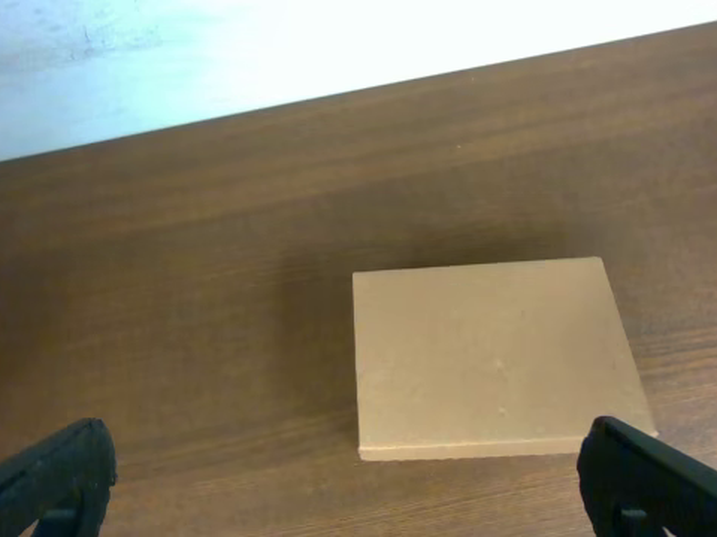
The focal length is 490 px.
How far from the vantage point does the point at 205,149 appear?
602mm

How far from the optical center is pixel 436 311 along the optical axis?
37.2 centimetres

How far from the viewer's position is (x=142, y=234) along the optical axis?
0.55 meters

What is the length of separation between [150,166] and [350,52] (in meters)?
0.28

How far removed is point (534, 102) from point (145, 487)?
1.948 feet

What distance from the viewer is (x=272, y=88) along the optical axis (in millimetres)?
603

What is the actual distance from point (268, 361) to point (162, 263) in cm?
17.2

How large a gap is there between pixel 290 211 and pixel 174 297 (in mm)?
157

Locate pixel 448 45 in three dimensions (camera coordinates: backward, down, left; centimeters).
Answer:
(-59.4, -27.4, -11.1)

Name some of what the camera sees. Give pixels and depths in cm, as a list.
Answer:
- container (489,358): 35.0 cm

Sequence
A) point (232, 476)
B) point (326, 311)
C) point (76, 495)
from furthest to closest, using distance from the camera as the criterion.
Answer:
point (326, 311), point (232, 476), point (76, 495)

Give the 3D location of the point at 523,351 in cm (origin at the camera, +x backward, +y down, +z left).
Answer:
(-35.0, 6.0, -11.9)

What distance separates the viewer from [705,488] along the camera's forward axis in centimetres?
6.5

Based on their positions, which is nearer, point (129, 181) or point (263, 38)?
point (263, 38)

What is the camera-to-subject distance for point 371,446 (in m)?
0.33

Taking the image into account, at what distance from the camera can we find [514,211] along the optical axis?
528mm

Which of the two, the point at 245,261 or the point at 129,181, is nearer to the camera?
the point at 245,261

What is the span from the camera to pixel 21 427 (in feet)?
1.51
